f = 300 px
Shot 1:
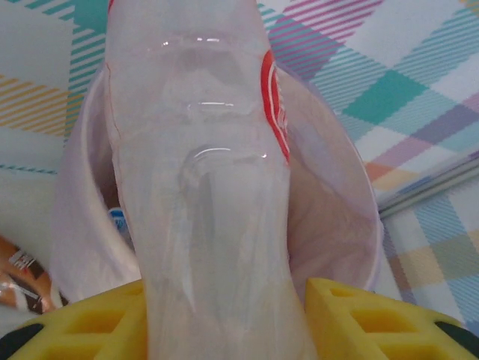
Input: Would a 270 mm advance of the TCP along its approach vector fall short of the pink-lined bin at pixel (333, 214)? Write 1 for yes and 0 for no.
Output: 0
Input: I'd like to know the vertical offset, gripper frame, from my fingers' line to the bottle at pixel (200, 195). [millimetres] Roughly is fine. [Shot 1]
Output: Up by 36 mm.
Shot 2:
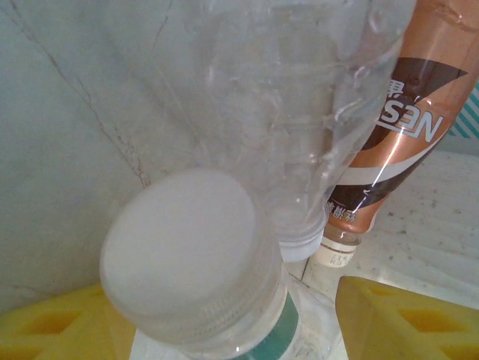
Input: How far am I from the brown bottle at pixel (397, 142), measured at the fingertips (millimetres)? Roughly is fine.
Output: Around 103 mm.
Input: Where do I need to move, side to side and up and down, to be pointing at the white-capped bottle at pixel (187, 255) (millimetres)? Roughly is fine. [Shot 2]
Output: Left by 10 mm, up by 35 mm.
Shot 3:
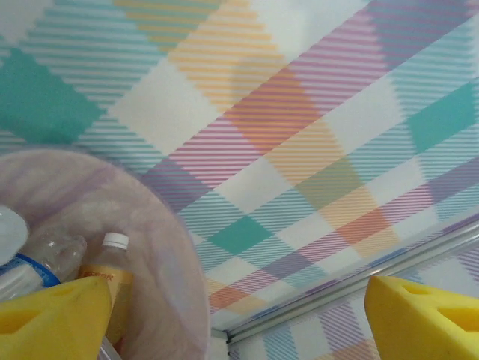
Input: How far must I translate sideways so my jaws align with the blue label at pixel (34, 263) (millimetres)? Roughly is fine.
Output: Left by 182 mm.
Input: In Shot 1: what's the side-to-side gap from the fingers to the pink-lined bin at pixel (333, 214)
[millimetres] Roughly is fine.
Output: Right by 104 mm.
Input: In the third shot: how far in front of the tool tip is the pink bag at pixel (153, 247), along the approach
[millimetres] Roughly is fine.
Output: Around 236 mm.
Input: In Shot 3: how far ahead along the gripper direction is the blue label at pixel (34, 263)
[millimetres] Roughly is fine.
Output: Around 136 mm.
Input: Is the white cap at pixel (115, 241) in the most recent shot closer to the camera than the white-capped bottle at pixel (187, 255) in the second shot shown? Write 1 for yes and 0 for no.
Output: 0
